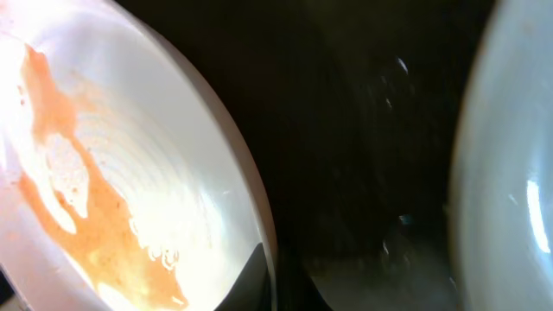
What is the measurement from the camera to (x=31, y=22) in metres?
0.12

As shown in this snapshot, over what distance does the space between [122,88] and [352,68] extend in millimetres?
89

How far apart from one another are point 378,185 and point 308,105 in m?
0.03

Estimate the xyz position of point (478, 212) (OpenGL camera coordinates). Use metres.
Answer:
(0.051, -0.015, -0.069)

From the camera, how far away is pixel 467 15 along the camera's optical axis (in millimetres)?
60

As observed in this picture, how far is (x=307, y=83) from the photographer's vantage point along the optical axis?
0.08 m

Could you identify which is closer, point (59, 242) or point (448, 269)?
point (448, 269)

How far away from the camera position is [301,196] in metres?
0.09

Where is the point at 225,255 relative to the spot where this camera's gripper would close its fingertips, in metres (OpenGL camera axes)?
(-0.018, -0.004, -0.013)

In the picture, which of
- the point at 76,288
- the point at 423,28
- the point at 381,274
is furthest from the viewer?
the point at 76,288

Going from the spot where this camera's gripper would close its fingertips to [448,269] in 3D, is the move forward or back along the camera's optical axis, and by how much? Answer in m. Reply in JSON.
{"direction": "back", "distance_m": 0.019}

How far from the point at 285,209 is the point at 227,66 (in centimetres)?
5.0

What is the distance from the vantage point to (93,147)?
128 millimetres

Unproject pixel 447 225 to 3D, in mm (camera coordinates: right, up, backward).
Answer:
(46, -19, -73)

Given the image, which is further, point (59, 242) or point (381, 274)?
point (59, 242)

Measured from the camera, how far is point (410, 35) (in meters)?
0.07

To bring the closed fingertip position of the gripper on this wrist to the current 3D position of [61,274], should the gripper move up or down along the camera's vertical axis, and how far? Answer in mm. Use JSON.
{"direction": "down", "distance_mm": 36}

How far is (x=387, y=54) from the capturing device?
0.224ft

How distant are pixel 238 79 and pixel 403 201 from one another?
2.37 inches

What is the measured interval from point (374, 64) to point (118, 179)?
11.5 cm

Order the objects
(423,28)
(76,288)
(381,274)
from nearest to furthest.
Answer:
(423,28)
(381,274)
(76,288)

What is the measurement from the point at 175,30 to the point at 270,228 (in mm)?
74

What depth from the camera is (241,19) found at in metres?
0.08

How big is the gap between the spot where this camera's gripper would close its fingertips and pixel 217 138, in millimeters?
45

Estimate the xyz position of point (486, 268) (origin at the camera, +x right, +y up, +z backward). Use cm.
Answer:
(5.5, -2.9, -7.1)

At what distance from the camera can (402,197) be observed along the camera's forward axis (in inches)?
3.01
